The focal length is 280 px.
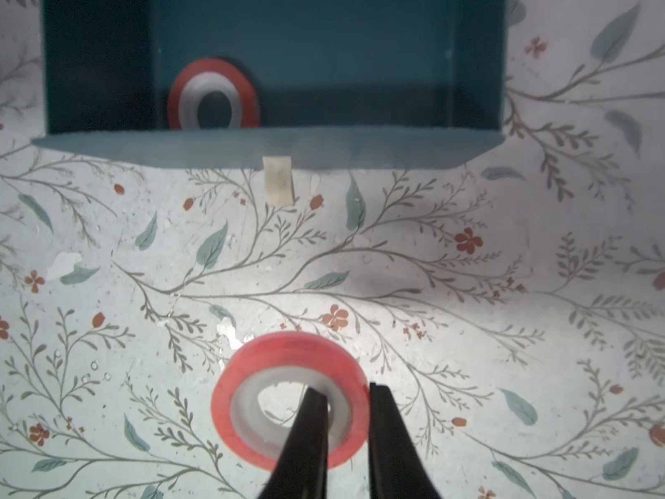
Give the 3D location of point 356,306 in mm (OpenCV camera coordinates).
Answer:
(15, 33, 173)

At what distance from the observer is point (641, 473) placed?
5.97 inches

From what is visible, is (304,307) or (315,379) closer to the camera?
(315,379)

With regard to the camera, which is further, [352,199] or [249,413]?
[352,199]

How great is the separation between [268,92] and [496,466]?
0.831ft

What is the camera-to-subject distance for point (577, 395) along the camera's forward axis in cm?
15.4

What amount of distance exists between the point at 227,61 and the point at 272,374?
0.173 metres

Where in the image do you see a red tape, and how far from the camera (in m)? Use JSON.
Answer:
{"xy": [291, 397], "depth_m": 0.184}

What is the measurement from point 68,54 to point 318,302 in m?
0.171

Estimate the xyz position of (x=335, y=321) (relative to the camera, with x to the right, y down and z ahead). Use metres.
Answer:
(0.002, 0.042, 0.175)

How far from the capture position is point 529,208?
15.1cm

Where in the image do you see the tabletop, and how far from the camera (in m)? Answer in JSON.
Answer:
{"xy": [513, 281], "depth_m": 0.155}

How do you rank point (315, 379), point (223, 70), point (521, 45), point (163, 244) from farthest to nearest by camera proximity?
point (163, 244)
point (223, 70)
point (521, 45)
point (315, 379)

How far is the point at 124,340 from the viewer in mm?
202

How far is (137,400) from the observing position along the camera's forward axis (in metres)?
0.204

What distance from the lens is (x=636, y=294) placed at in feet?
0.475

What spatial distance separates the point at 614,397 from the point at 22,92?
41.7 centimetres

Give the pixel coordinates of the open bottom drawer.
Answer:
[254, 146]

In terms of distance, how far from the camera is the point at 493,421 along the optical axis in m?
0.164

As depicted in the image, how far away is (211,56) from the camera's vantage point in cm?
17.6
